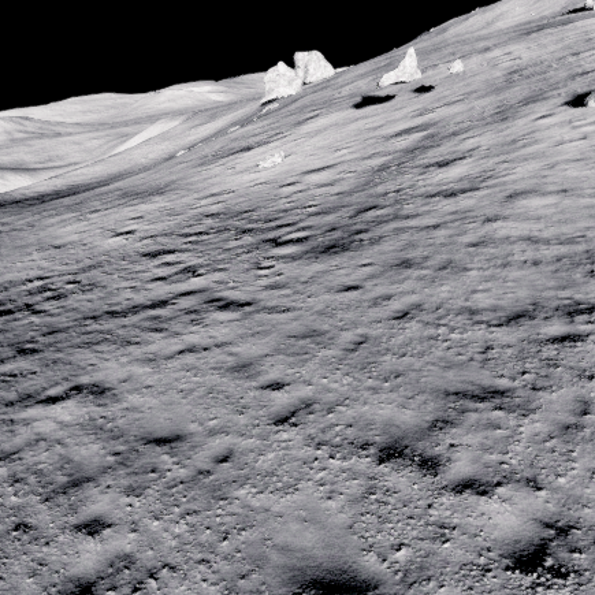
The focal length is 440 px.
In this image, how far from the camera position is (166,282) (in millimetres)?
16013

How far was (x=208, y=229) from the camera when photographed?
817 inches

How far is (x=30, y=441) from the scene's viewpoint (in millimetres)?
9175

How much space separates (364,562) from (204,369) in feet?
18.5

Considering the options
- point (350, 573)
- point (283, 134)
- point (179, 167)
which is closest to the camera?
point (350, 573)

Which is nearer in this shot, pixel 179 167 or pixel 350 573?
pixel 350 573

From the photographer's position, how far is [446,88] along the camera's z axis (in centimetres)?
3233

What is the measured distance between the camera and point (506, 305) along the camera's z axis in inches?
415

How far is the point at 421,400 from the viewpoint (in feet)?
27.8

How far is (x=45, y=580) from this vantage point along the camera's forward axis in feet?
20.9

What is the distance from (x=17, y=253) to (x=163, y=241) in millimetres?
11712

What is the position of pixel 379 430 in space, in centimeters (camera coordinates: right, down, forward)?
(134, 221, 801)

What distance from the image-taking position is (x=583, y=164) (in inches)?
637

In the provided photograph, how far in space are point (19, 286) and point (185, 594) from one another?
59.3 ft

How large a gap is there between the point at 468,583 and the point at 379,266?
895 cm

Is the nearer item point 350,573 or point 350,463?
point 350,573

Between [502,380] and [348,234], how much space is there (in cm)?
876

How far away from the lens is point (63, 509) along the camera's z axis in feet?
24.5

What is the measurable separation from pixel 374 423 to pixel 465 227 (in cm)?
875

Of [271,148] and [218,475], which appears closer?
[218,475]

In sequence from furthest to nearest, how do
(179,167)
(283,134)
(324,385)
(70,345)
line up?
(179,167) → (283,134) → (70,345) → (324,385)

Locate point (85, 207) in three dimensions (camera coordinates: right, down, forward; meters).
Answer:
(-18.17, -7.75, 34.92)

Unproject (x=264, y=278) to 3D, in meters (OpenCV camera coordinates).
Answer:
(-1.15, -0.69, 14.55)
